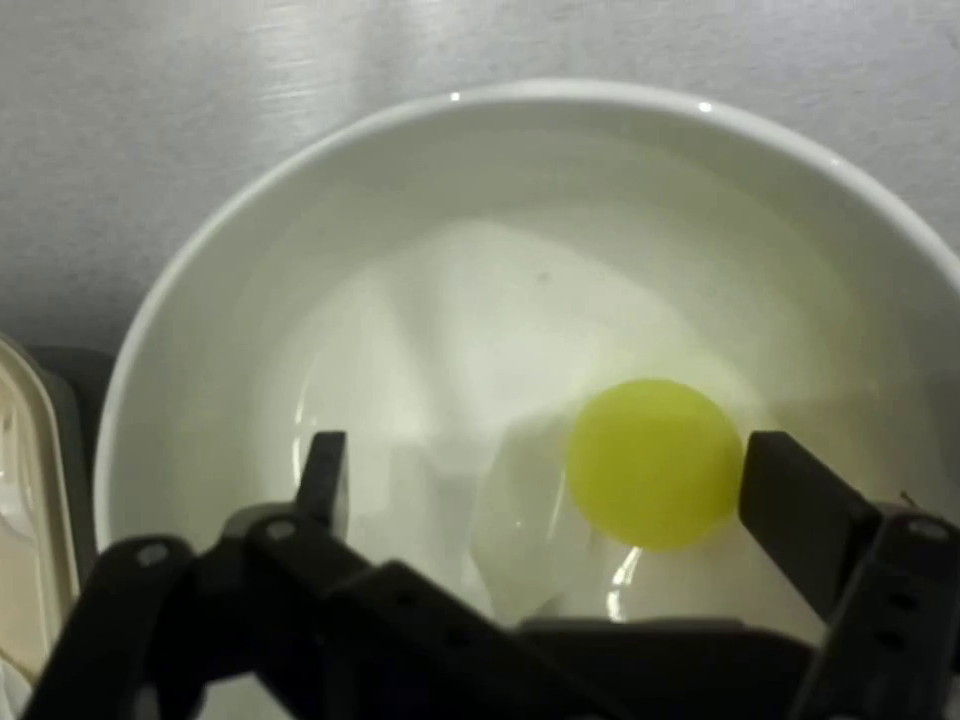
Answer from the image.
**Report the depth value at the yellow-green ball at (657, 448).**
About 16.4 centimetres

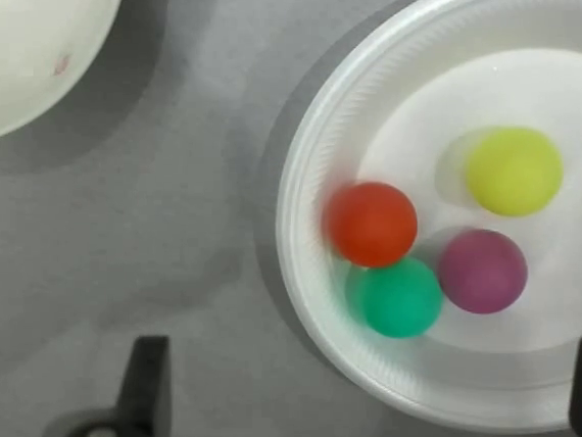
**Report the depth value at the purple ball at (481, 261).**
About 33.7 centimetres

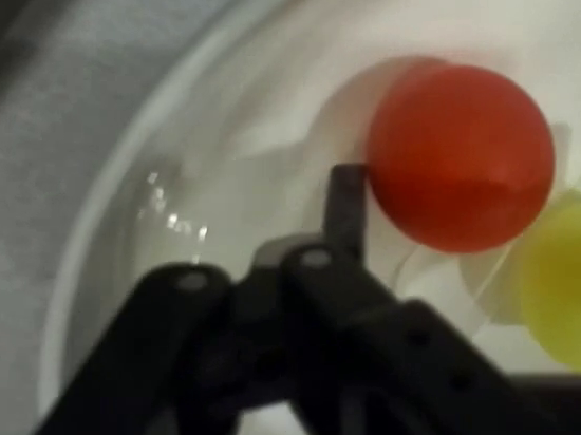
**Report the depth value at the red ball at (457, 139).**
About 15.3 centimetres

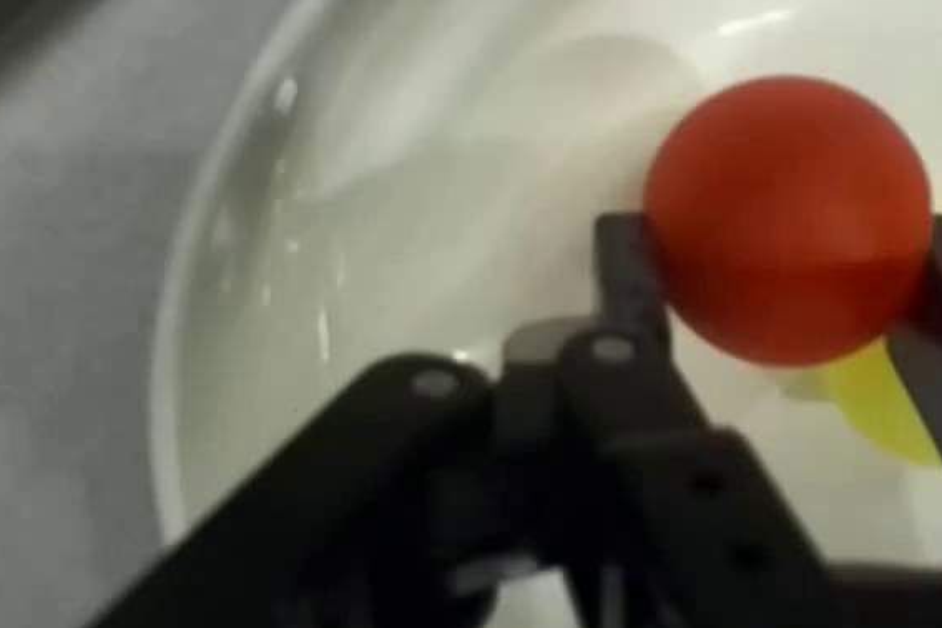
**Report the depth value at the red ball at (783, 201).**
About 15.1 centimetres

